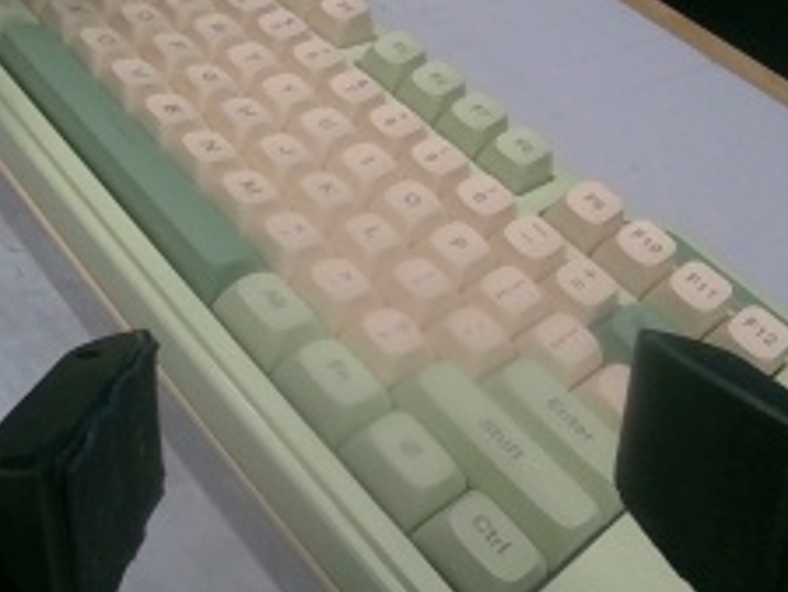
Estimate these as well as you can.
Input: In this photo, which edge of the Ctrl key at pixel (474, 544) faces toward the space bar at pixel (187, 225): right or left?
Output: Left.
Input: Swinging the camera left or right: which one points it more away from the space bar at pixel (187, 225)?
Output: Right.
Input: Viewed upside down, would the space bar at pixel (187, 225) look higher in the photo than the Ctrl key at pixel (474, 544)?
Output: No.
